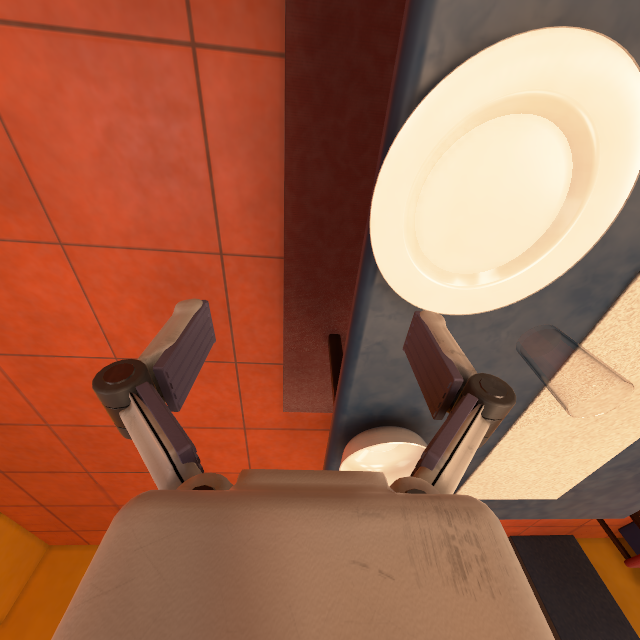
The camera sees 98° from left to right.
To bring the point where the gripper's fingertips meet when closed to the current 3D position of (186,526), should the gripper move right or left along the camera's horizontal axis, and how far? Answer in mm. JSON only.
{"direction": "left", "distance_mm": 18}

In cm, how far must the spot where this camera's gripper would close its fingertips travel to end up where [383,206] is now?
19.2

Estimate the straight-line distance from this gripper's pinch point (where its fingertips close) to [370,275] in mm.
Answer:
224

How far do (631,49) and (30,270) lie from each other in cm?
167.9

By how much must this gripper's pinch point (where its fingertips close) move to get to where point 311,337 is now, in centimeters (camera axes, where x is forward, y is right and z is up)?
(121.0, -3.8, -8.4)

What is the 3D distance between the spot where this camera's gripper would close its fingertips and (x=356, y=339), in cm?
27.4

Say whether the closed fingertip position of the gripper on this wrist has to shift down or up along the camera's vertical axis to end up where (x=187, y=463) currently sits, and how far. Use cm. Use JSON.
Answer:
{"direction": "down", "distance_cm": 3.6}

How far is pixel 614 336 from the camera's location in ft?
1.330

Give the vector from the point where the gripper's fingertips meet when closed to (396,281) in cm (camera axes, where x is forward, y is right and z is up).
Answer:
(18.8, 9.4, 4.8)

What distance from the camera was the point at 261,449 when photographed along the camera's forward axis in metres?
1.948

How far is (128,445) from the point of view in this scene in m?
1.864

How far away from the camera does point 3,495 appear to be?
87.52 inches

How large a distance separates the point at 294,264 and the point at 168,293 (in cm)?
57.0

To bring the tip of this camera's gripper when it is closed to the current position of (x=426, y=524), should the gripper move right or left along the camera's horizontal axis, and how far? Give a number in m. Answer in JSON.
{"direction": "right", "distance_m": 0.022}

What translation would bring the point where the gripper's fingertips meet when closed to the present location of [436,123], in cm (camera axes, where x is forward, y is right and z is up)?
(10.1, 10.4, 17.2)

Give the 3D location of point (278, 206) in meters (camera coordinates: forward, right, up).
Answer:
(0.998, -0.151, 0.413)

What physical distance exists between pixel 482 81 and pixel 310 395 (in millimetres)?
1530

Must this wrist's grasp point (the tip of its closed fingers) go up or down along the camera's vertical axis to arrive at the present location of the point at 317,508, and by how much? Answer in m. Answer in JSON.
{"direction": "down", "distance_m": 0.031}

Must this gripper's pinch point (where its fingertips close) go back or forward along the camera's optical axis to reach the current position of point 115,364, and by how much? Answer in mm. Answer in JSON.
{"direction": "back", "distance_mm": 47}

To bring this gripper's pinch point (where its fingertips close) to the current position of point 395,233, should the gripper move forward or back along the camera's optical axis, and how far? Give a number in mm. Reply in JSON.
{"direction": "forward", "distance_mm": 156}
